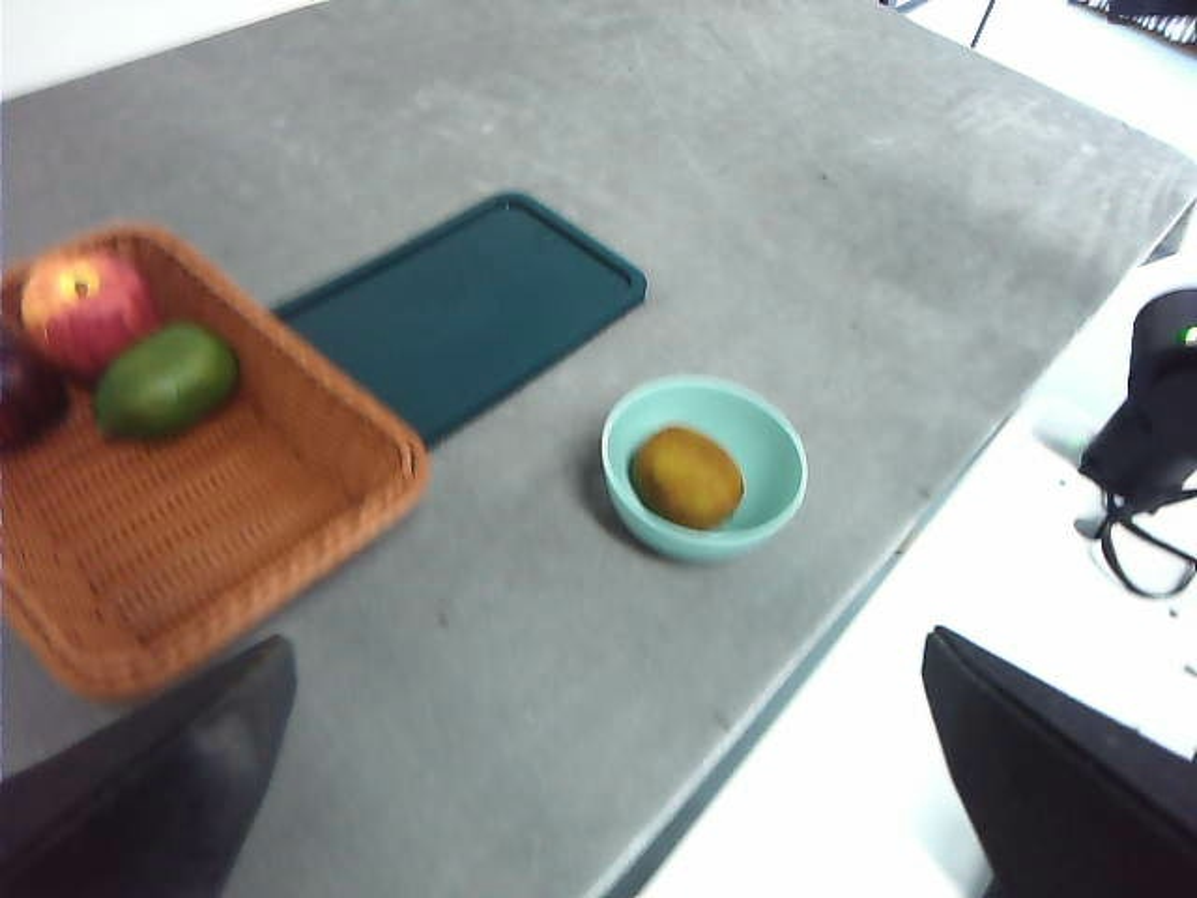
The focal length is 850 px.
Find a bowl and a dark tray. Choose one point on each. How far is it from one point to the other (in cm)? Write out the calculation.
Bowl: pixel (721, 410), depth ≈ 53.5 cm
Dark tray: pixel (446, 322), depth ≈ 60.2 cm
Gap across the image ≈ 19.8 cm
Depth gap = 60.2 - 53.5 = 6.7 cm
Total distance = √(gap across the image² + depth gap²) = √(19.8² + 6.7²) = 20.9 cm
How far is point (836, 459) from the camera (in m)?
0.570
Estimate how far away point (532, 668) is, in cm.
45.1
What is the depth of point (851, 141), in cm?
82.3
